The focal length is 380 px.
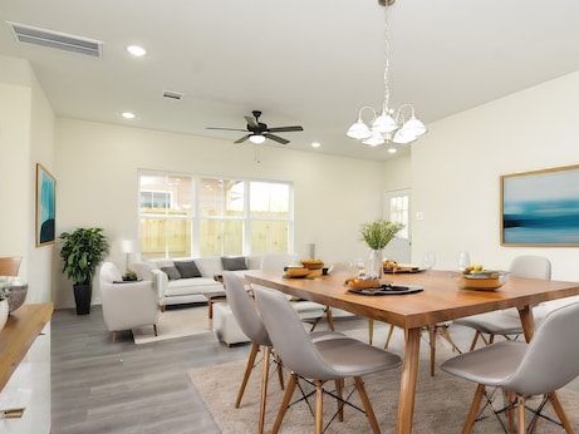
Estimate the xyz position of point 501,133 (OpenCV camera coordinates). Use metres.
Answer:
(2.59, -1.02, 4.36)

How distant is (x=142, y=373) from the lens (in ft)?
9.85

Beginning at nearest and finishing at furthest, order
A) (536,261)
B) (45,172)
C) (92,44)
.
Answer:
(536,261) < (92,44) < (45,172)

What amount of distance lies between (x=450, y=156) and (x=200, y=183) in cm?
417

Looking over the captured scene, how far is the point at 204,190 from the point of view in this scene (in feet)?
22.4

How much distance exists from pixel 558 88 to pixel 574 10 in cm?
137

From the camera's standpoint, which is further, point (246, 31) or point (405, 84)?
point (405, 84)

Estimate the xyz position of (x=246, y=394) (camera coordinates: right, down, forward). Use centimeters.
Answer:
(-27, 118, 253)

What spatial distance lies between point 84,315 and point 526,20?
5824mm

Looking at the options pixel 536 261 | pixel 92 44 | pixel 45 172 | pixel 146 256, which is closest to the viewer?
pixel 536 261

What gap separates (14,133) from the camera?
3.96m

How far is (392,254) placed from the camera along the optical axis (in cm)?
761

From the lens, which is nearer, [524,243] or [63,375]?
[63,375]

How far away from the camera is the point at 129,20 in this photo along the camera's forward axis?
308 centimetres

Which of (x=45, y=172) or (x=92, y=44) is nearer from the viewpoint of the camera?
(x=92, y=44)

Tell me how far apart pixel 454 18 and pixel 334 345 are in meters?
2.56

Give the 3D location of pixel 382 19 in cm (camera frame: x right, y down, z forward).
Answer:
(73, -153, 285)

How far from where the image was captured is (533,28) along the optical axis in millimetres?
2862

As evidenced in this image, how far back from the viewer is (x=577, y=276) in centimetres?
360

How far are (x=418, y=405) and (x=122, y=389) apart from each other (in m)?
1.98

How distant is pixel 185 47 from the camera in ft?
11.3

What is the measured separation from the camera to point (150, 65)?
388 cm

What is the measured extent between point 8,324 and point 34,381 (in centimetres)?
34
